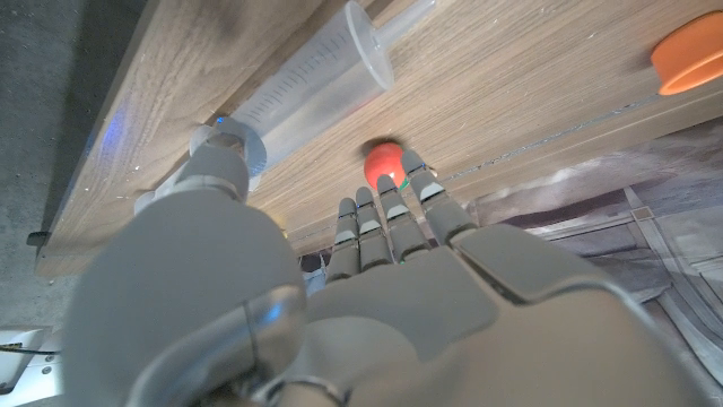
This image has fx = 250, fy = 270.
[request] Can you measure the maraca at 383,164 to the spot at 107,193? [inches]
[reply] Roughly 12.8 in.
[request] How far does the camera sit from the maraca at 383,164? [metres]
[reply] I'd estimate 0.286 m.
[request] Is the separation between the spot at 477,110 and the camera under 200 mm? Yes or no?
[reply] No
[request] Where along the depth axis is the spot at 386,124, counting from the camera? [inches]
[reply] About 11.0 in.
